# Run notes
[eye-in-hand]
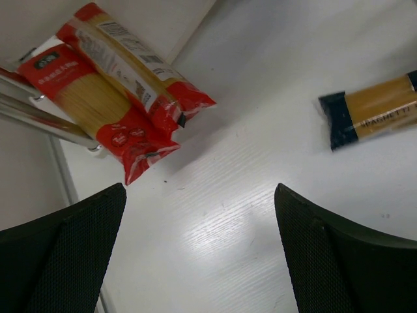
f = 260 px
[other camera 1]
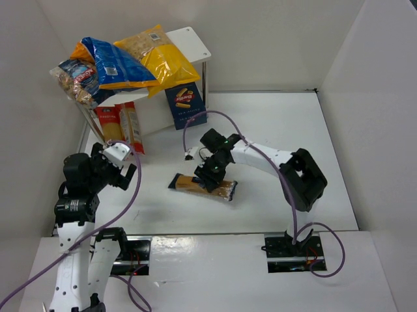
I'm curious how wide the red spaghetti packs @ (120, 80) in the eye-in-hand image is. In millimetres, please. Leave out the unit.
71
